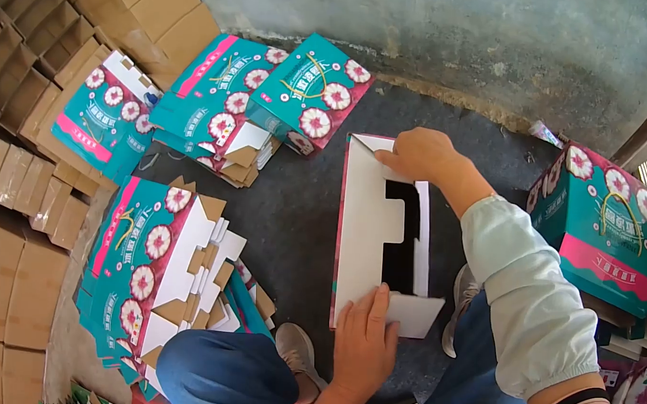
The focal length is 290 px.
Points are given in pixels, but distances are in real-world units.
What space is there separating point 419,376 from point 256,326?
44.0 cm

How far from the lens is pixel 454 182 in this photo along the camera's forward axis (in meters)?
0.292

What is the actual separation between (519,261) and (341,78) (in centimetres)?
77.8

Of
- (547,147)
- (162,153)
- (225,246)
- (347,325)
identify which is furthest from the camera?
(162,153)

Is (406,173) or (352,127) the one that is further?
(352,127)

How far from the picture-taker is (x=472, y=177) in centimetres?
28.9

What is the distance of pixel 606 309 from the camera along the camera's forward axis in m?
0.397

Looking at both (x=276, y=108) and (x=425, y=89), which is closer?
(x=276, y=108)

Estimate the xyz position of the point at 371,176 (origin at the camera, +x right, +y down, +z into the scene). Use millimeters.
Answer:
(74, -40, 459)

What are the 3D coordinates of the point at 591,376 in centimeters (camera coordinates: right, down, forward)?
(20.4, 12.4, 12.1)

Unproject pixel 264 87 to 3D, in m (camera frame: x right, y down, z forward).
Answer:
(-0.168, -0.327, 0.776)

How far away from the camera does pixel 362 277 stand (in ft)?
1.324

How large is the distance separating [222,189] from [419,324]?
0.807 m

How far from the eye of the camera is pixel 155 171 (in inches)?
42.07

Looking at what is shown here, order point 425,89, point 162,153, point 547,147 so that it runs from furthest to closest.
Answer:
point 162,153 → point 425,89 → point 547,147

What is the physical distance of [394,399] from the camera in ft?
1.915

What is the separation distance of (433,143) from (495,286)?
178 mm

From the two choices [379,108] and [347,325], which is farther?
[379,108]

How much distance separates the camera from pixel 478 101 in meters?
0.878

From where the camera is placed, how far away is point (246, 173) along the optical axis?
89.4 cm

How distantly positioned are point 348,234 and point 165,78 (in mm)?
1121

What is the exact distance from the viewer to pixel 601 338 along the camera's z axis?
472 mm

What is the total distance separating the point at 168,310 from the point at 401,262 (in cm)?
54.5
